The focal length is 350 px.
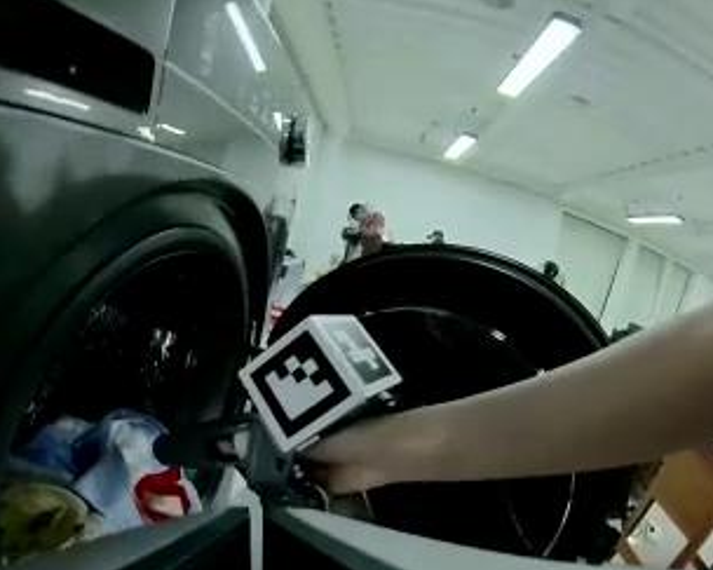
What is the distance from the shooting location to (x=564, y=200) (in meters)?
6.011

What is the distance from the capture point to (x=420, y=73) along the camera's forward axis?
12.013 ft

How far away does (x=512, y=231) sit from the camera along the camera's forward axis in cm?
596.7

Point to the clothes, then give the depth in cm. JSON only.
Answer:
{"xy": [87, 465], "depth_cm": 29.8}

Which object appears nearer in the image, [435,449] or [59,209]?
[59,209]

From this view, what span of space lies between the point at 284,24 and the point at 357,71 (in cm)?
144.5

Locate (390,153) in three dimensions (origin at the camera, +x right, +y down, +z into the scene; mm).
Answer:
(593, -2119, 5782)

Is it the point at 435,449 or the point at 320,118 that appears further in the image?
the point at 320,118

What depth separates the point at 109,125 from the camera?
0.122 metres

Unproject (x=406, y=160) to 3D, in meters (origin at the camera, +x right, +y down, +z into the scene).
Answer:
(0.851, -2.005, 5.810)

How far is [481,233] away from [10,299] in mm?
6285

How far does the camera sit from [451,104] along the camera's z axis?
4.173m

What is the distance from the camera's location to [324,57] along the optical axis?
3466 millimetres

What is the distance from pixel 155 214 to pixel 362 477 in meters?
0.216

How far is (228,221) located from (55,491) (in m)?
0.342

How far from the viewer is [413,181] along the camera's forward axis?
19.099 feet

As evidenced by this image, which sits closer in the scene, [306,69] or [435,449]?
[435,449]

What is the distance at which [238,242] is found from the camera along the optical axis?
324 mm
